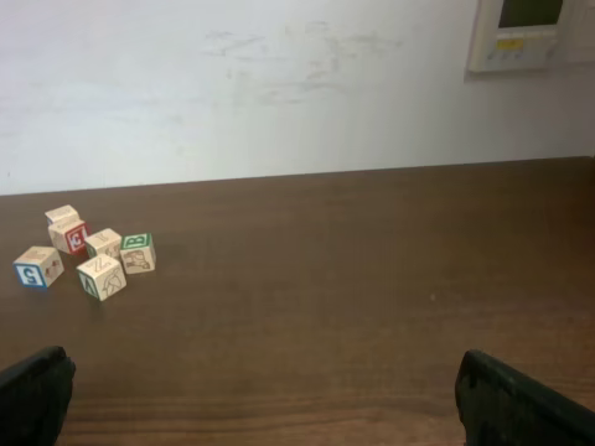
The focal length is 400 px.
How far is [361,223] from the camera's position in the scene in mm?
502

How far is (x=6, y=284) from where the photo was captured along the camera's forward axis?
396mm

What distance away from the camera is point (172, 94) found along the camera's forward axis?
0.551 metres

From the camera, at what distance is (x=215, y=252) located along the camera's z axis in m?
0.447

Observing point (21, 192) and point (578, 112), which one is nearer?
point (21, 192)

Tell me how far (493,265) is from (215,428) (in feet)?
1.039

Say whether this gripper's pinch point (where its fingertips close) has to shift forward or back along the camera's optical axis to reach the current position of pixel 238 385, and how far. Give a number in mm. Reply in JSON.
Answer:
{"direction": "forward", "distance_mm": 199}

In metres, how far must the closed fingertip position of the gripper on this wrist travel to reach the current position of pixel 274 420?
0.202

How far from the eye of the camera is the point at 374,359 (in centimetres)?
31.7

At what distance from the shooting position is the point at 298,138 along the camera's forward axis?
1.992 ft

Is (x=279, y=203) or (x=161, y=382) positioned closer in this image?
(x=161, y=382)

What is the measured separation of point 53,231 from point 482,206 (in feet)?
1.727

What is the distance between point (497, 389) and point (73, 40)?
1.968ft

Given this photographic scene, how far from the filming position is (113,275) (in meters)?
0.376

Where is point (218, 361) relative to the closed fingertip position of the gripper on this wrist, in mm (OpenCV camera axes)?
(-54, 74, 218)

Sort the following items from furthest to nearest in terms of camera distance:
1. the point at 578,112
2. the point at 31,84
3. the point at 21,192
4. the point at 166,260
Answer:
the point at 578,112
the point at 21,192
the point at 31,84
the point at 166,260

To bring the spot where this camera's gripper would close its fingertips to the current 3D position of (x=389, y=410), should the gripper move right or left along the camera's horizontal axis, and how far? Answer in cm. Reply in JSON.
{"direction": "right", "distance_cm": 7.1}

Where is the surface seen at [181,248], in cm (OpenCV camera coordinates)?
(-13.4, 2.9, 45.5)

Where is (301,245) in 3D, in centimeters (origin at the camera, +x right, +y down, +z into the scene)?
(0.4, 2.6, 46.0)

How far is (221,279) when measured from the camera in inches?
15.89

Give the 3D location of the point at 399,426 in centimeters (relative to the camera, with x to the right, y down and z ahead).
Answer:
(6.6, 13.4, 26.9)

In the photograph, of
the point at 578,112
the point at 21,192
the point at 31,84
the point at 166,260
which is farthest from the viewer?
the point at 578,112

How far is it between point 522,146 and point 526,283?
0.344 m

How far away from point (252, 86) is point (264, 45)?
0.184ft

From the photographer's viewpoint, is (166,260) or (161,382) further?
(166,260)

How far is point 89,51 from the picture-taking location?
20.04 inches

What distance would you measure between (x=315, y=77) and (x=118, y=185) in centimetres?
33.8
